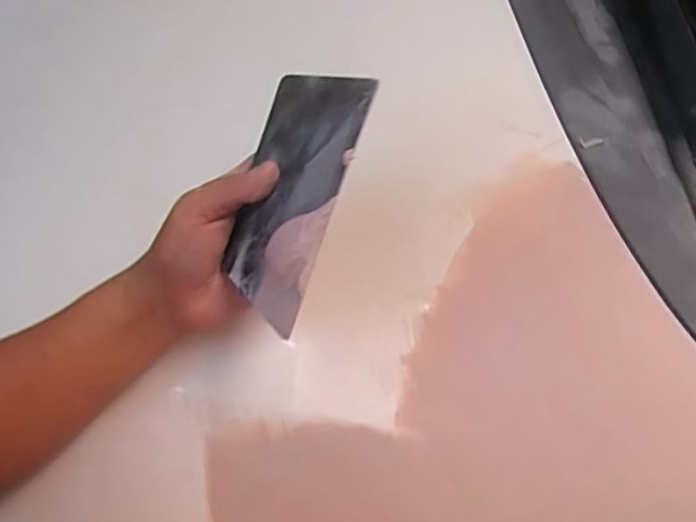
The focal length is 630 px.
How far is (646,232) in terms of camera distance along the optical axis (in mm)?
420

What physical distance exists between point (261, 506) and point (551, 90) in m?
0.367

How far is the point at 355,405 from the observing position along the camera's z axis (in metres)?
0.420

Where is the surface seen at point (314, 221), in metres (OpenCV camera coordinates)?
(-0.018, -0.021, 0.326)

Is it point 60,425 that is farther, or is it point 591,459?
point 60,425

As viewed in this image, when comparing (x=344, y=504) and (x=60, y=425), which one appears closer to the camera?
(x=344, y=504)

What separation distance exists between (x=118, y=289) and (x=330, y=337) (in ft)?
0.474

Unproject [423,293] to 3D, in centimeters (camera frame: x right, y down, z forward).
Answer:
(5.2, 2.2, 43.4)

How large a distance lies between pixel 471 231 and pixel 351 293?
0.095 meters

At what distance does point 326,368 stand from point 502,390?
0.117 meters

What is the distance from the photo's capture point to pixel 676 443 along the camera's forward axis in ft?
1.242

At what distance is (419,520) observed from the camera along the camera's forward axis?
1.322 feet

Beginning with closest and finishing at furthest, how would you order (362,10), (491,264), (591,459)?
(591,459)
(491,264)
(362,10)

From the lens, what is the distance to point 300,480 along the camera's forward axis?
42.6cm

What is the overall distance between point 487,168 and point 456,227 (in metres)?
0.050

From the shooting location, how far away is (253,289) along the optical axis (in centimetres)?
37.0

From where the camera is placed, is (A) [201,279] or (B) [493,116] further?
(B) [493,116]

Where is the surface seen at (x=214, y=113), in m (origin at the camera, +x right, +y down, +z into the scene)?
(-0.225, -0.248, 1.043)

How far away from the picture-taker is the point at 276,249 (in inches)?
13.37

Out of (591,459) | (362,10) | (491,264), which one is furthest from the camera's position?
(362,10)

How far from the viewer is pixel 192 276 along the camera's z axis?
391mm

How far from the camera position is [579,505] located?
38.4cm

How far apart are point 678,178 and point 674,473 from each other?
196 millimetres
